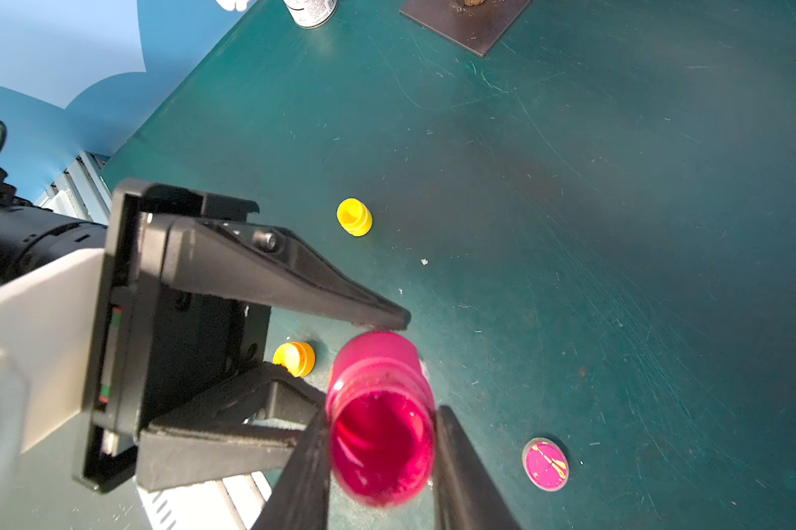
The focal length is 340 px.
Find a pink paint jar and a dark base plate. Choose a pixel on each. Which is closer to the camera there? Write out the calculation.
Pink paint jar: pixel (379, 395), depth: about 8.7 cm
Dark base plate: pixel (474, 26), depth: about 43.3 cm
Depths: 8.7 < 43.3
Answer: pink paint jar
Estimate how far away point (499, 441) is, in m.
0.30
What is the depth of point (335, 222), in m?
0.41
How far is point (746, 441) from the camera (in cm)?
26.1
